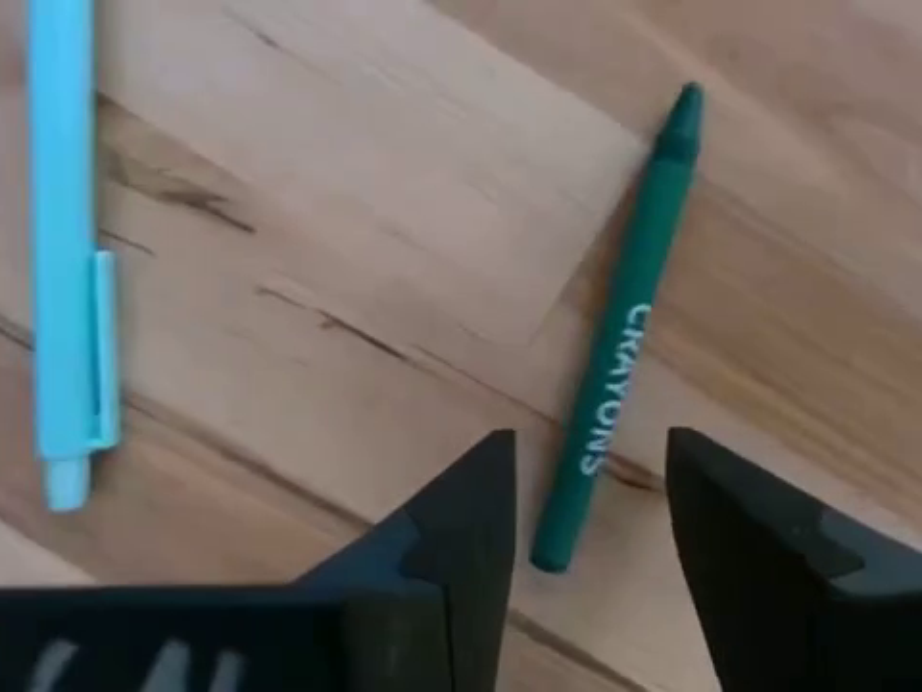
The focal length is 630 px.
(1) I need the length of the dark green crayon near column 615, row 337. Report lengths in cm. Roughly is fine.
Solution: 9
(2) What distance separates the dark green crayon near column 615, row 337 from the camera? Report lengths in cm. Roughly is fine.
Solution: 11
